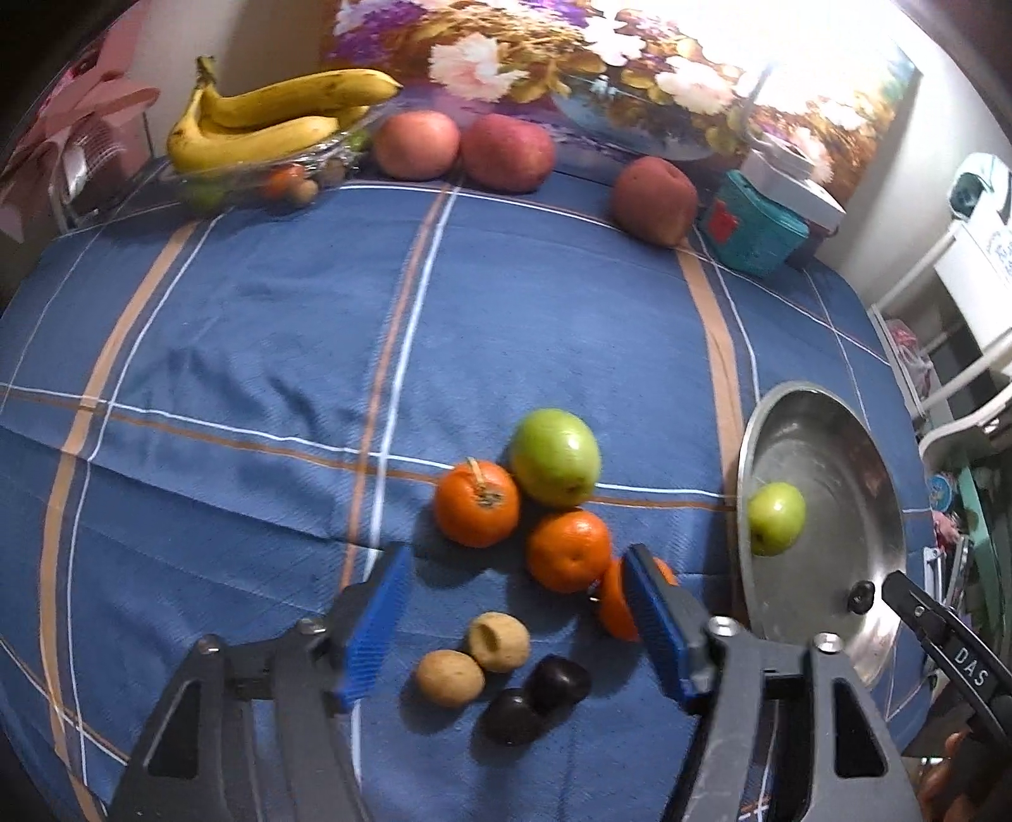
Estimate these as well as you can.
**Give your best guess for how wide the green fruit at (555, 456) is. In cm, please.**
Roughly 4.0 cm

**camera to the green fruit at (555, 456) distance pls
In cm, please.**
Roughly 15.2 cm

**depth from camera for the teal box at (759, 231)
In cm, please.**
Roughly 25.9 cm

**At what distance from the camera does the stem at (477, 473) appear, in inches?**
Roughly 6.0 in

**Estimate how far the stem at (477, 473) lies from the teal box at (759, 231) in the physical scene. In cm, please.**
Roughly 33.0 cm

